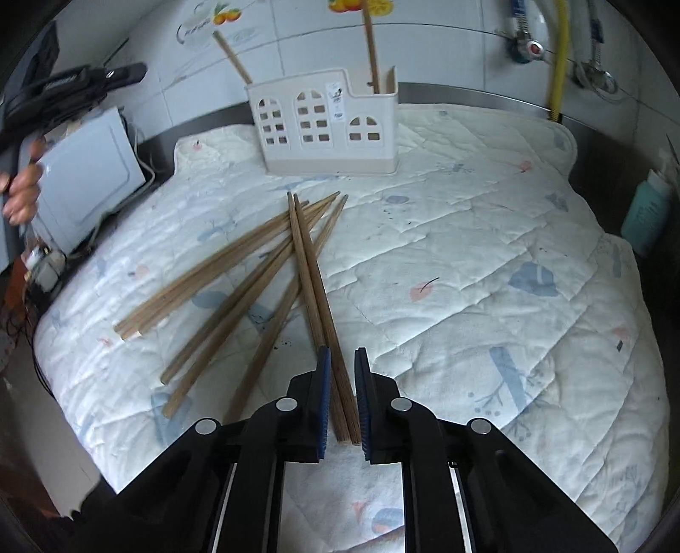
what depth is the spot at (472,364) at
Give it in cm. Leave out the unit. 13.2
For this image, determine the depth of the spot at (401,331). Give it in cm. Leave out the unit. 15.5
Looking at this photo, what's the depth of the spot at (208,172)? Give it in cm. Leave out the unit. 42.6
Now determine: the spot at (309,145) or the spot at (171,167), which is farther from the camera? spot at (171,167)
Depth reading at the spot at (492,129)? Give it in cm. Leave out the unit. 28.5
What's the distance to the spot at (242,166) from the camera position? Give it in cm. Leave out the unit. 40.2
